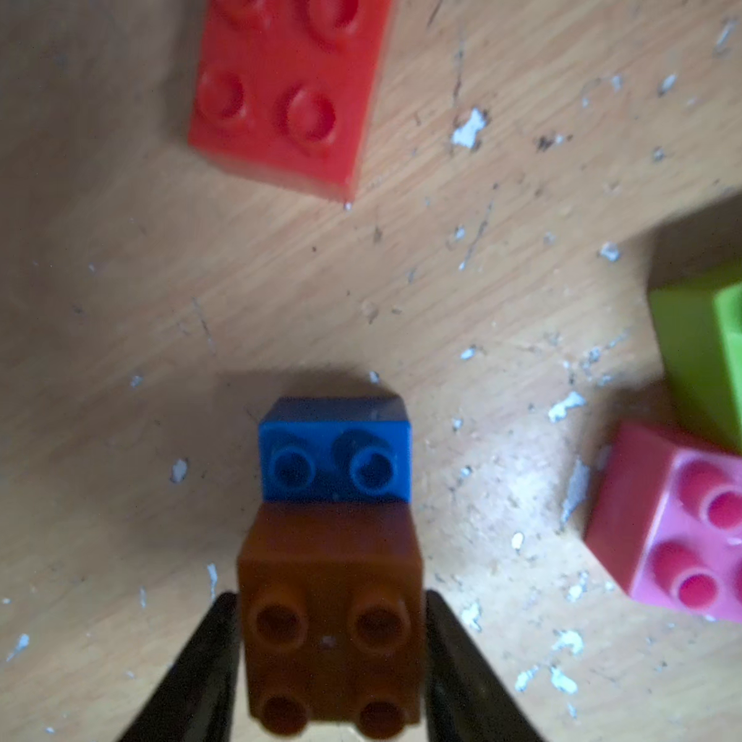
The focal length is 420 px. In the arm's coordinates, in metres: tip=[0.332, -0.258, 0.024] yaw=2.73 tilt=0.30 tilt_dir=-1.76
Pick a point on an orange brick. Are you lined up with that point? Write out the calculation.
Orange brick: pixel (329, 649)
Where the gripper would land: (319, 610)
Error right in the picture: about 0.003 m
Error up in the picture: about 0.007 m (measured parallel to the ground, though from here the point appears below the landing spot)
Picture right, in the arm's axes = (cos(yaw), sin(yaw)) = (cos(2.73), sin(2.73)) = (-0.916, 0.400)
Picture up, in the arm's axes = (-sin(yaw), cos(yaw)) = (-0.400, -0.916)
Move = error right * picture right + error up * picture up = 0.003 * (-0.916, 0.400) + 0.007 * (-0.400, -0.916) = (-0.006, -0.005) m
Goal = tip + move = (0.332, -0.258) + (-0.006, -0.005) = (0.326, -0.263) m
Distance to move = sqrt((-0.006)^2 + (-0.005)^2) = 0.008 m
Lined up (within 0.02 m)? 0.008 < 0.02, so yes
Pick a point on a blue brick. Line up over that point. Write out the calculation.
Blue brick: pixel (334, 459)
Where the gripper would land: (319, 610)
Error right in the picture: about 0.004 m
Error up in the picture: about 0.034 m
Picture right, in the arm's axes = (cos(yaw), sin(yaw)) = (cos(2.73), sin(2.73)) = (-0.916, 0.400)
Picture up, in the arm's axes = (-sin(yaw), cos(yaw)) = (-0.400, -0.916)
Move = error right * picture right + error up * picture up = 0.004 * (-0.916, 0.400) + 0.034 * (-0.400, -0.916) = (-0.017, -0.030) m
Goal = tip + move = (0.332, -0.258) + (-0.017, -0.030) = (0.315, -0.288) m
Distance to move = sqrt((-0.017)^2 + (-0.030)^2) = 0.034 m
Already lined up (within 0.02 m)? 0.034 >= 0.02, so no
